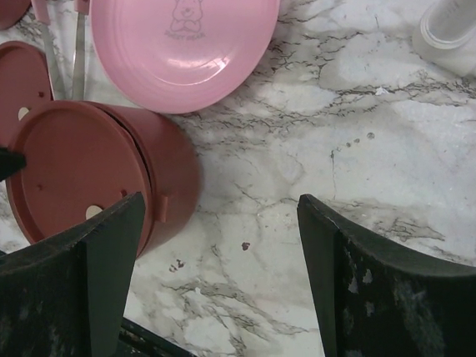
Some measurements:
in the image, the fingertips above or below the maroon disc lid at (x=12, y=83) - Below.
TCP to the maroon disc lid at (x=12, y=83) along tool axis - 26.0 cm.
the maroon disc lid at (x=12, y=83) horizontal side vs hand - Left.
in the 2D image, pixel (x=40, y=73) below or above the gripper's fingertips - Above.
